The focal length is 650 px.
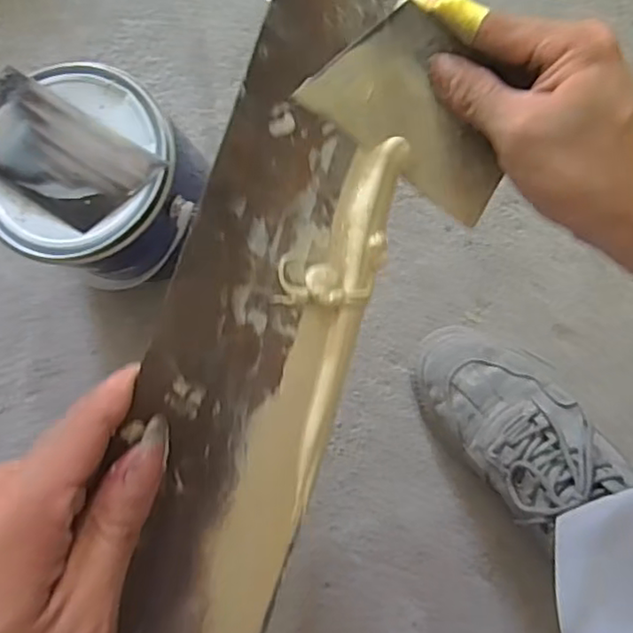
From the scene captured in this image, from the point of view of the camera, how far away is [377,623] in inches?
23.14

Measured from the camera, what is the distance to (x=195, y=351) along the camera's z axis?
26.0 centimetres

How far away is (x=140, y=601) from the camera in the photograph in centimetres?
26.1

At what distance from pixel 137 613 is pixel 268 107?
0.207 m

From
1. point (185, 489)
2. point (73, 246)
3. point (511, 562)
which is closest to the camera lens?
point (185, 489)

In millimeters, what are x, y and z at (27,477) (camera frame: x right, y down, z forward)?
(-94, 51, 222)

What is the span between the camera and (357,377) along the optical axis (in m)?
0.601

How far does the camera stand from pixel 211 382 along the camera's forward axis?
0.264 meters

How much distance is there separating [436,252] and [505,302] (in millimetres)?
77

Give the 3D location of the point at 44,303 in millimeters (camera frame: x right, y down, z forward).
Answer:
(-252, -16, 609)

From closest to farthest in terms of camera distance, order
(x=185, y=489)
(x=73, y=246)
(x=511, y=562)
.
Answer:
(x=185, y=489) → (x=73, y=246) → (x=511, y=562)

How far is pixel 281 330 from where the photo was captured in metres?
0.277

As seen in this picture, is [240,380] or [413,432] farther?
[413,432]

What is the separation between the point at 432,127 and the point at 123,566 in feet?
0.750

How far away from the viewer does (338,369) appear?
287mm

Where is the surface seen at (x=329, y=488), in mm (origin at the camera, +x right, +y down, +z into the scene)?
(12, 148, 599)

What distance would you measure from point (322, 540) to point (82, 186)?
0.363 meters

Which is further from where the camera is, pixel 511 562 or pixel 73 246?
pixel 511 562

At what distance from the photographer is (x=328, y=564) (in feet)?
1.961

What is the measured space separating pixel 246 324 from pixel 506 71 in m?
0.165

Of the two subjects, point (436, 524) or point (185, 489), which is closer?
point (185, 489)

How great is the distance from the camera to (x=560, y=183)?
0.883 feet
